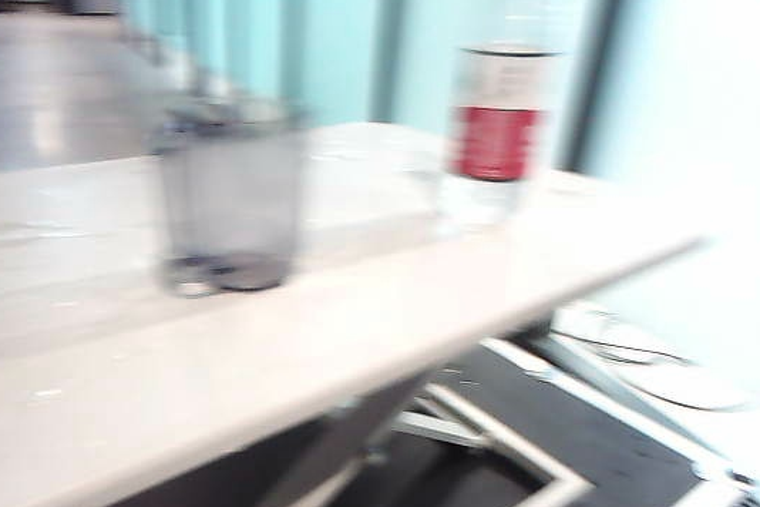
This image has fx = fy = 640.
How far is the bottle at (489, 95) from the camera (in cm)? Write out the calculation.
True size ≈ 6.4 cm
Endpoints: (455, 90), (541, 104)
Size in the image = √((541 - 455)² + (104 - 90)²) = 87 px
Distance from the camera = focal length · true size / size in the image = 640 · 6.4 / 87 = 47.1 cm
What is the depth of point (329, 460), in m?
0.501
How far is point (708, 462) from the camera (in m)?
0.791
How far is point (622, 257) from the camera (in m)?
0.469
